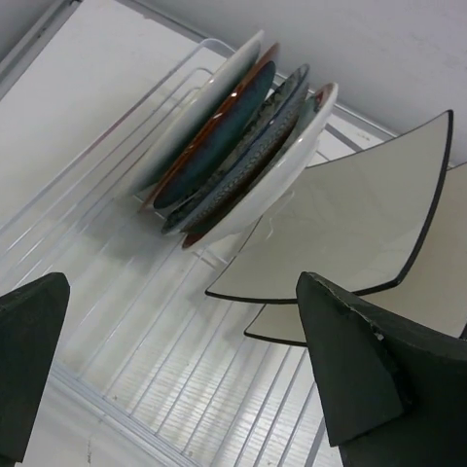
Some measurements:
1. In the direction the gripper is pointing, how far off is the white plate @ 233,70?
I'd say 22.1cm.
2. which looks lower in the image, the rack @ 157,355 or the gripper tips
The rack @ 157,355 is lower in the image.
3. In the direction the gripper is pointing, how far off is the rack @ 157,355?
I'd say 7.3cm.
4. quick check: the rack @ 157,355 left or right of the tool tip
Left.
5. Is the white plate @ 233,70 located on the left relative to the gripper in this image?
no
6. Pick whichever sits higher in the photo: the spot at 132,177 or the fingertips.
The spot at 132,177 is higher in the photo.
